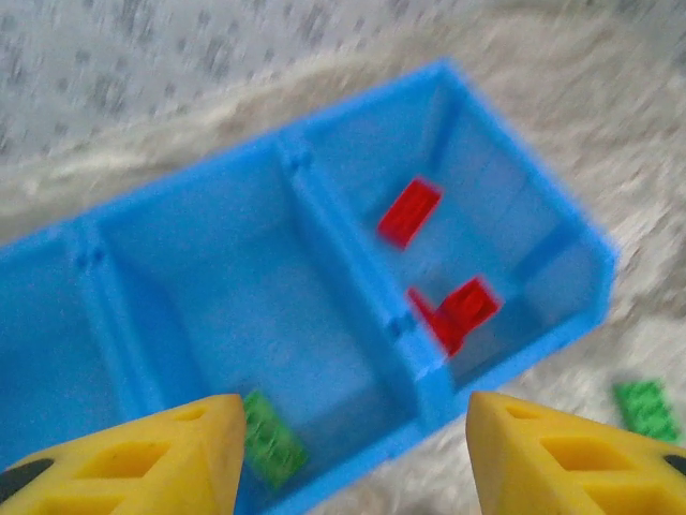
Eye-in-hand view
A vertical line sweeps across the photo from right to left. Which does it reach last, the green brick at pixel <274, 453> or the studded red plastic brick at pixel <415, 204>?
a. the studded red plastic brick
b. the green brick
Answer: b
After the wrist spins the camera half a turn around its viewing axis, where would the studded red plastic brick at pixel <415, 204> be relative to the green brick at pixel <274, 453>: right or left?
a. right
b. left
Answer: b
